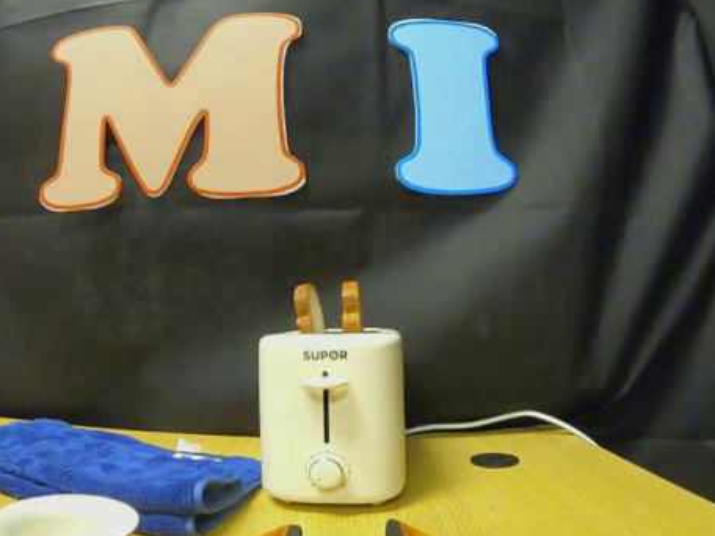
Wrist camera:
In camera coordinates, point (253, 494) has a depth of 44.3 cm.
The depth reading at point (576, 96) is 68.2 cm.
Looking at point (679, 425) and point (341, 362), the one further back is point (679, 425).
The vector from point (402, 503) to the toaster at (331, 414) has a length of 12.0 cm.
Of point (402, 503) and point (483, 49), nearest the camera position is point (402, 503).
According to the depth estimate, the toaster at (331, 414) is 40.7 cm from the camera.
